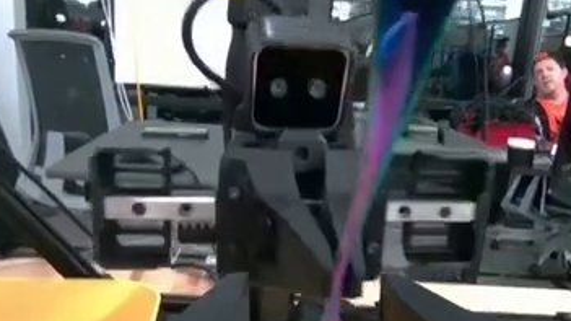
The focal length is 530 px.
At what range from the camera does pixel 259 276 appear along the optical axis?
0.693ft

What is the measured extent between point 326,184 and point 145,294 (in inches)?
10.90

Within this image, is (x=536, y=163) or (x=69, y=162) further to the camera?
(x=536, y=163)

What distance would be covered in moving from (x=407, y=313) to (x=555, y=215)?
3.537m

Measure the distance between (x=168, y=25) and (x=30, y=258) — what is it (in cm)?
222.5

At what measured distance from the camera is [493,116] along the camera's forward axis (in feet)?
8.247

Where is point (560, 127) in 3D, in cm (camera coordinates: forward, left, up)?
(200.4, -102.5, 11.8)

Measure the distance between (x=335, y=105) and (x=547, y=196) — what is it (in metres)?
3.378

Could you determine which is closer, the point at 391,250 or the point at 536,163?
the point at 391,250

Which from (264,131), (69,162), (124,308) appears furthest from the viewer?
(69,162)

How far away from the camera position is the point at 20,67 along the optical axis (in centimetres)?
205.7

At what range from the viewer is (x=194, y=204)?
0.233 m

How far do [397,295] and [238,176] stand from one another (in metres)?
0.136

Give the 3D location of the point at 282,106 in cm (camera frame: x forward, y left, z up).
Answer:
(25.6, 0.2, 2.5)

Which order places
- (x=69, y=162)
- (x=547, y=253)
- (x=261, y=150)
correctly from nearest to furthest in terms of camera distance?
(x=261, y=150) → (x=69, y=162) → (x=547, y=253)

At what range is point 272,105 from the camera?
10.02 inches

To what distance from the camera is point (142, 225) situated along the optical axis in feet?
0.772

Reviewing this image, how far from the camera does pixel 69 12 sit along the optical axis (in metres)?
3.200

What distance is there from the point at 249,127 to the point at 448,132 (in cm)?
79.6

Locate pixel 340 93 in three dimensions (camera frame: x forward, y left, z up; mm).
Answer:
(258, -26, 31)

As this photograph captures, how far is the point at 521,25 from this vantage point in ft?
11.425

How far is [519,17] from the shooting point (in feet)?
11.355

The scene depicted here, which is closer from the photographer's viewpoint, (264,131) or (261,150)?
(261,150)
